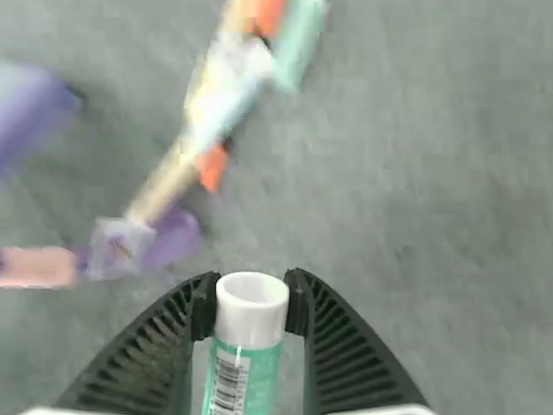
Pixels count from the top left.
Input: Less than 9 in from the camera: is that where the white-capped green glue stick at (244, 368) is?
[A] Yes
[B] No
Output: A
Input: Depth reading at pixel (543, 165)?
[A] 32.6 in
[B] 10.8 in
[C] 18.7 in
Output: B
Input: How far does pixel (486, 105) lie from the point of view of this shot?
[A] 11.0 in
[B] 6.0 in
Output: A
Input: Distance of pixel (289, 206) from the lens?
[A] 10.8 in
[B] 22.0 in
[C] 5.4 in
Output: A
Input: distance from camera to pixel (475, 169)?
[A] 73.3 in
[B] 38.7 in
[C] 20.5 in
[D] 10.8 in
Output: D
